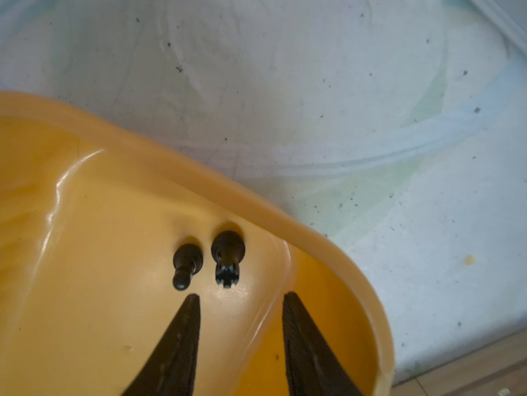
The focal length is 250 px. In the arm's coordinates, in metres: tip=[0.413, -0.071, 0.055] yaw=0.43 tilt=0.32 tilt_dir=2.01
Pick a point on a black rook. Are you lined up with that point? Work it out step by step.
Black rook: pixel (227, 258)
Where the gripper would land: (241, 263)
Gap right in the picture ≈ -0.006 m
Gap up in the picture ≈ 0.011 m
Picture right, in the arm's axes = (cos(yaw), sin(yaw)) = (cos(0.43), sin(0.43)) = (0.909, 0.417)
Picture up, in the arm's axes = (-sin(yaw), cos(yaw)) = (-0.417, 0.909)
Move = gap right * picture right + gap up * picture up = -0.006 * (0.909, 0.417) + 0.011 * (-0.417, 0.909) = (-0.010, 0.007) m
Target = tip + move = (0.413, -0.071) + (-0.010, 0.007) = (0.403, -0.064) m
Distance to move = sqrt((-0.010)^2 + 0.007^2) = 0.012 m
Lined up (within 0.02 m)? 0.012 < 0.02, so yes
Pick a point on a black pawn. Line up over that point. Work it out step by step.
Black pawn: pixel (185, 265)
Where the gripper would land: (241, 263)
Gap right in the picture ≈ -0.028 m
Gap up in the picture ≈ 0.002 m
Picture right, in the arm's axes = (cos(yaw), sin(yaw)) = (cos(0.43), sin(0.43)) = (0.909, 0.417)
Picture up, in the arm's axes = (-sin(yaw), cos(yaw)) = (-0.417, 0.909)
Move = gap right * picture right + gap up * picture up = -0.028 * (0.909, 0.417) + 0.002 * (-0.417, 0.909) = (-0.026, -0.010) m
Target = tip + move = (0.413, -0.071) + (-0.026, -0.010) = (0.387, -0.081) m
Distance to move = sqrt((-0.026)^2 + (-0.010)^2) = 0.028 m
Lined up to begin with (within 0.02 m)? 0.028 >= 0.02, so no
